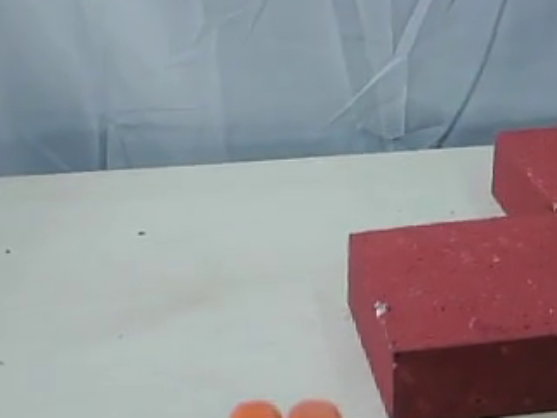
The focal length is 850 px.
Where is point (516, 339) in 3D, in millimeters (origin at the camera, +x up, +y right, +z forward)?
(-62, 114, 408)

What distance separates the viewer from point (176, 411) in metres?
0.444

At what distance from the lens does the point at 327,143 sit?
742 mm

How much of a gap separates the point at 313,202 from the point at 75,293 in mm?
197

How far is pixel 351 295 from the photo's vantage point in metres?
0.512

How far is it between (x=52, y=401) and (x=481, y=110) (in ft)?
1.478

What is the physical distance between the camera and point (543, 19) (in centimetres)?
70.6

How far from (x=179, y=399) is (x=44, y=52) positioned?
36.2 centimetres

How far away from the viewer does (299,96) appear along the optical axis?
0.721 m

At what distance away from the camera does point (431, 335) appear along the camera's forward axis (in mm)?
413

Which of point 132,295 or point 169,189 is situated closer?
point 132,295

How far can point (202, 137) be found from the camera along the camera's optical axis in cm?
73.5

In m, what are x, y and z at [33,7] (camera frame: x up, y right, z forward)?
(0.158, -0.192, 0.681)

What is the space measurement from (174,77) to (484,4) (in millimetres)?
258

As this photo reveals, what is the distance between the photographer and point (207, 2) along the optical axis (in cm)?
68.2

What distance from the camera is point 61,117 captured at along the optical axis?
2.374ft

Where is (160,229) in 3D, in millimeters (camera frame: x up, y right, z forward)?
(-15, -86, 623)

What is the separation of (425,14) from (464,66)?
5.7cm

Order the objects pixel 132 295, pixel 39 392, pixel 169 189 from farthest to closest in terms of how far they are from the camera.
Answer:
pixel 169 189
pixel 132 295
pixel 39 392

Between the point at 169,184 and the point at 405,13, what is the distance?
23.5 centimetres

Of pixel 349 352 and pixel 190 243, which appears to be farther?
pixel 190 243

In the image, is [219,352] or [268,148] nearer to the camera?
[219,352]

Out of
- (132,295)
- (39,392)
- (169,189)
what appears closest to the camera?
(39,392)
